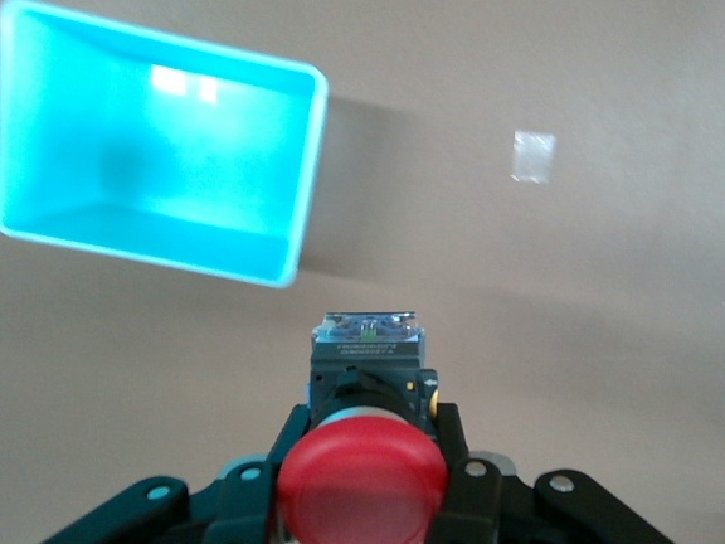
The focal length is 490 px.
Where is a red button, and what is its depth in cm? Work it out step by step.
Pixel: (361, 480)
Edges: (278, 480), (446, 480)
Span in pixels = 446 - 278 = 168 px
Actual span: about 3.9 cm
Distance = focal length * actual span / span in pixels = 490 * 3.9 / 168 = 11.4 cm
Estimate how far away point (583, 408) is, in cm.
34.7
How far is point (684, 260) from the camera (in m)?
0.328
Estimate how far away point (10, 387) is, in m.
0.320
